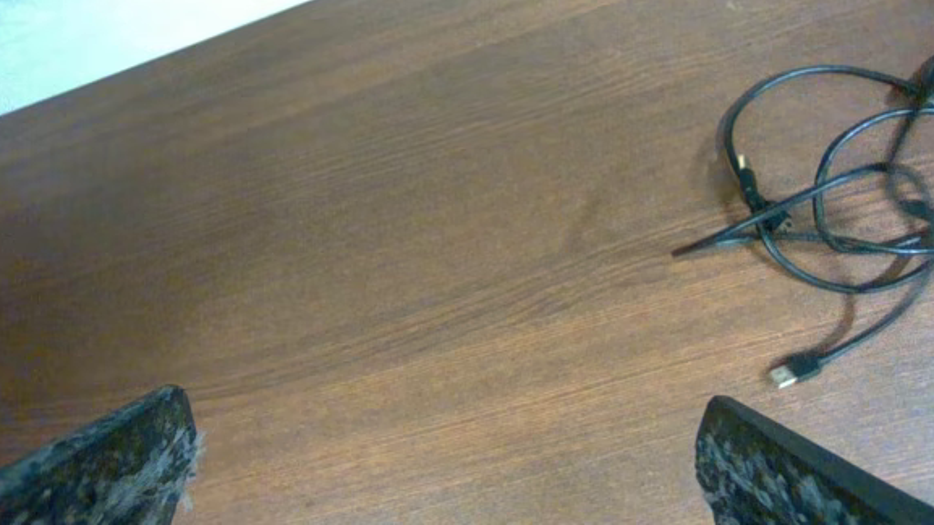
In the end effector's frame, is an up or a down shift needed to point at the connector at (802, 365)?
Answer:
Move down.
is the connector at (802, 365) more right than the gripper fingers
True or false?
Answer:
true
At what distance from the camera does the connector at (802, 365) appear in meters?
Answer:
Looks like 0.367 metres.
